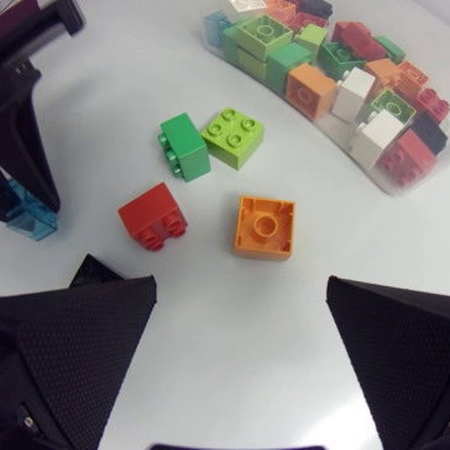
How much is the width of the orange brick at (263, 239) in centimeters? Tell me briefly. It measures about 3.1 cm.
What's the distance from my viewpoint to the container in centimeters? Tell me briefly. It's roughly 10.9 cm from the lens.
